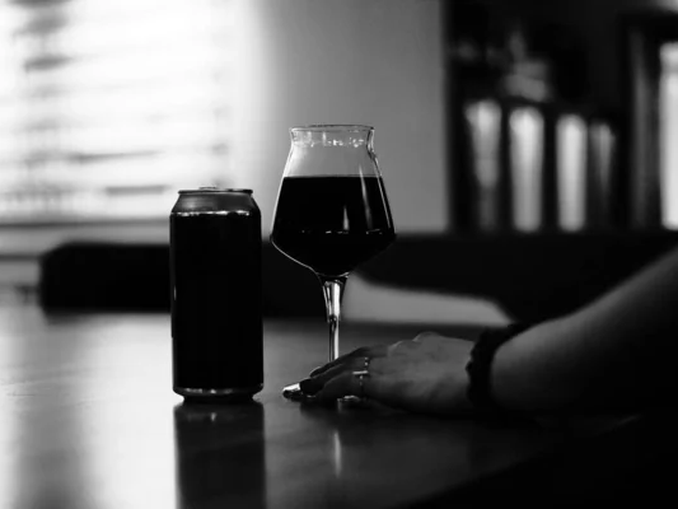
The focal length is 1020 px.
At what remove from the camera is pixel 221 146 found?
4259 millimetres

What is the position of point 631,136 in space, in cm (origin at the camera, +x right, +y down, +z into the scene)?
(170, -69, 594)

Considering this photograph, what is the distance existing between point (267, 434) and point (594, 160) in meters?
5.10

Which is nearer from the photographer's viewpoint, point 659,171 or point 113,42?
point 113,42

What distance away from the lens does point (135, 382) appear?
104 cm

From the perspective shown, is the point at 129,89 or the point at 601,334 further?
the point at 129,89

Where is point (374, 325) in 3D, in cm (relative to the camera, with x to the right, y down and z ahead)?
(6, 12, 166)

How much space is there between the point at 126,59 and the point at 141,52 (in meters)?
0.09

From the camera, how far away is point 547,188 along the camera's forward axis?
4.95 meters

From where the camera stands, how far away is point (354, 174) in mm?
961

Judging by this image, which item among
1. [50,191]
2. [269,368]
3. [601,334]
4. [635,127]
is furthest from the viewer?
[635,127]

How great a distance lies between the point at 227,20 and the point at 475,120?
43.4 inches

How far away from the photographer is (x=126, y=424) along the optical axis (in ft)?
2.68

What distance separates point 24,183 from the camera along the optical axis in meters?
4.81

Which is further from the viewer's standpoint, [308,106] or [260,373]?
[308,106]

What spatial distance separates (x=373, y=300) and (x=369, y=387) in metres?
1.83

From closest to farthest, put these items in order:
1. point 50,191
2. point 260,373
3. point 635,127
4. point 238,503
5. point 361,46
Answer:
point 238,503 < point 260,373 < point 361,46 < point 50,191 < point 635,127

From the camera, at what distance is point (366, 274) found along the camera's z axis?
2.68 metres

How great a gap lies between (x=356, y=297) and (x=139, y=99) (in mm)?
2082

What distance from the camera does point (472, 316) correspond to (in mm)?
2431

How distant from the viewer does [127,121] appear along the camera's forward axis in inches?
176

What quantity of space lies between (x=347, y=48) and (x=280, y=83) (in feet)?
1.12

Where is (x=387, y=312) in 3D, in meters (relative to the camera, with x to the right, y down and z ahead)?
(0.13, 0.15, 2.67)
